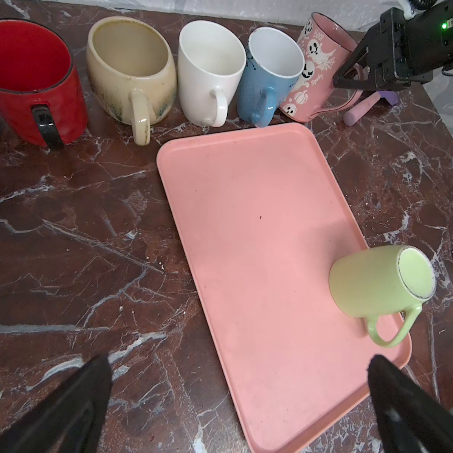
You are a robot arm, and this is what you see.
To get the handle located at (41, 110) sliding toward the pink mug, which side of it do I hit, left or right, camera view?
=> Left.
If this photo were rotated a full 360 degrees, would the pink mug end up to the left or right of the handle?
=> Right.
